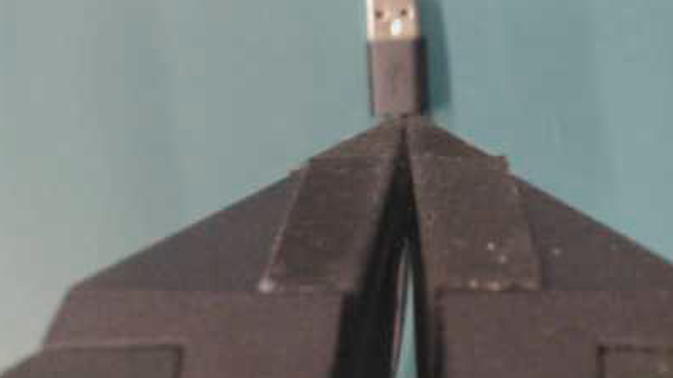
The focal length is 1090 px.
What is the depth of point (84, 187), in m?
0.251
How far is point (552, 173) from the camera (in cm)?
23.7
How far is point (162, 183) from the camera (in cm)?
24.9
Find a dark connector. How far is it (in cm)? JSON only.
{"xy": [396, 71], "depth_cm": 23.4}
